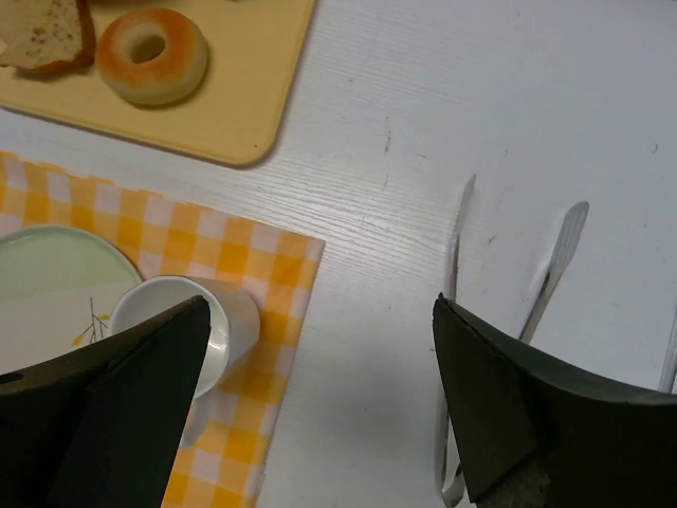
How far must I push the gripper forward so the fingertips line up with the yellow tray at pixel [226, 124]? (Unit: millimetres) 260 mm
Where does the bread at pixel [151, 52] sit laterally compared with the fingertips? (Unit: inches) 6.5 in to the left
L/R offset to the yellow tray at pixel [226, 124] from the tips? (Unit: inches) 3.9 in to the left
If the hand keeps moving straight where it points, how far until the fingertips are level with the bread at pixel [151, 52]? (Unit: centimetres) 29.6 cm
